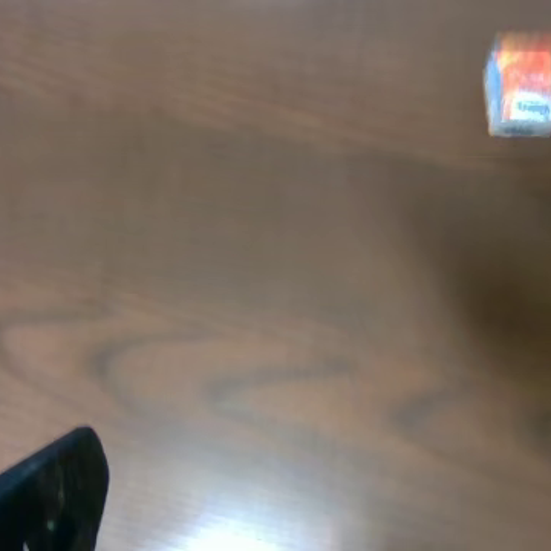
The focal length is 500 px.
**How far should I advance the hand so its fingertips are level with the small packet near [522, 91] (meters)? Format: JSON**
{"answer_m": 0.365}

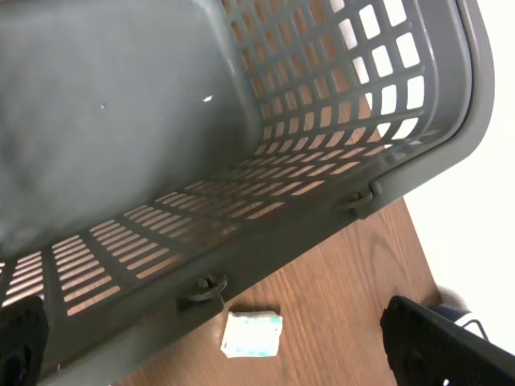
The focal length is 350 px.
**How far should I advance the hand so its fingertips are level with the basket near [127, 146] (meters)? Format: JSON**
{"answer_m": 0.304}

